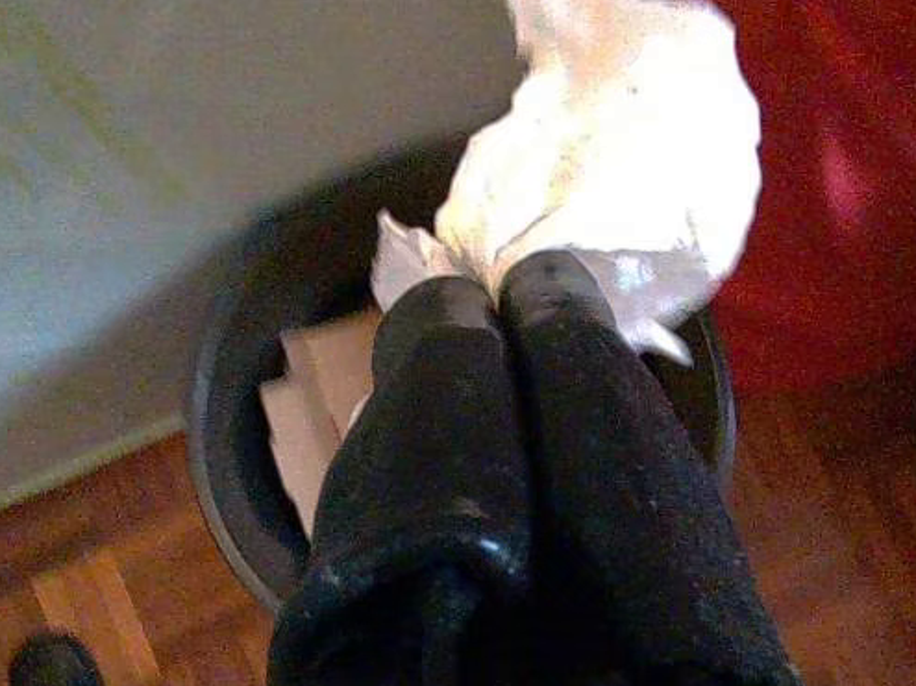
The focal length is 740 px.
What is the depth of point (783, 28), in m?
0.258
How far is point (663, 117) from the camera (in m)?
0.115
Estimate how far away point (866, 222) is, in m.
0.366
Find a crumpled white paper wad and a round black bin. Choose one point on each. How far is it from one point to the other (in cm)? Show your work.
Crumpled white paper wad: at (613, 130), depth ≈ 11.3 cm
Round black bin: at (232, 465), depth ≈ 40.5 cm
Offset across the image ≈ 17.4 cm
Depth offset = 40.5 - 11.3 = 29.2 cm
Straight-line distance = sqrt(offset across the image^2 + depth offset^2) = sqrt(17.4^2 + 29.2^2) = 34.0 cm
